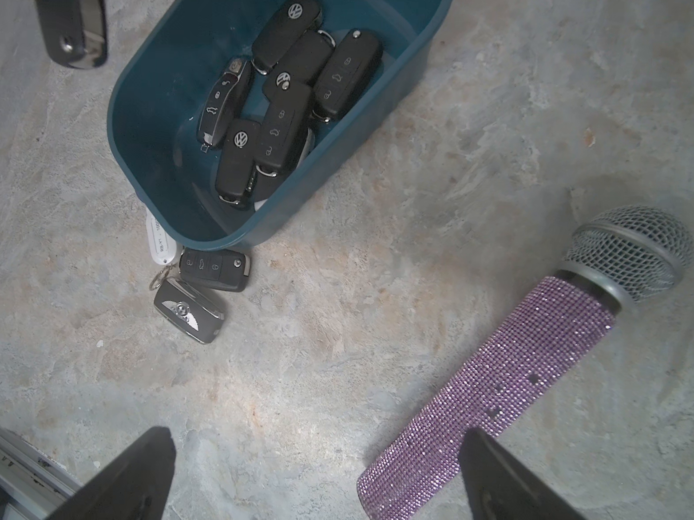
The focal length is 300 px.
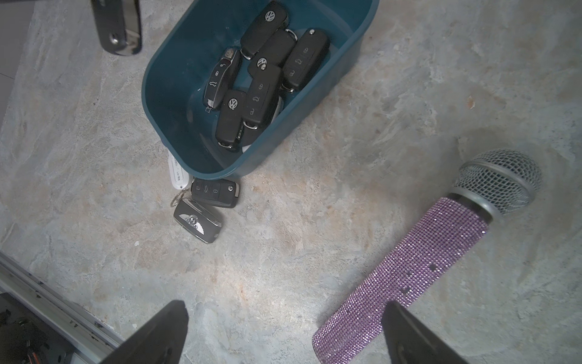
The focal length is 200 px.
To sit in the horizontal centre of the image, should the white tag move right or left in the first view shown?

Right.

